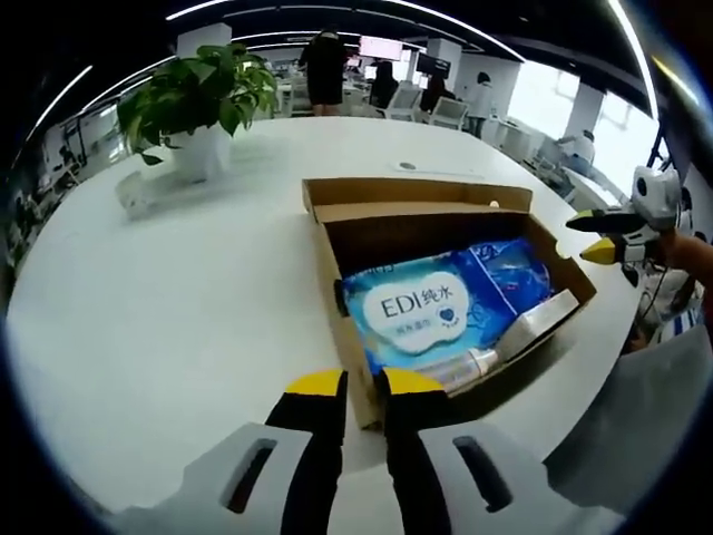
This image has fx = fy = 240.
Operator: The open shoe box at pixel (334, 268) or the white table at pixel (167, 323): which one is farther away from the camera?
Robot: white table
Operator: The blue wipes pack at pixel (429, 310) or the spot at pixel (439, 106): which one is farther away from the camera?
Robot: spot at pixel (439, 106)
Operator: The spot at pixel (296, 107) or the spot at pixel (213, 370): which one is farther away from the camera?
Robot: spot at pixel (296, 107)
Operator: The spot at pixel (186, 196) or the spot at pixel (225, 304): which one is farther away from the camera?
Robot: spot at pixel (186, 196)
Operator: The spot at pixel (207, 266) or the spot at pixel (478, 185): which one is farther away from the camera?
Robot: spot at pixel (478, 185)
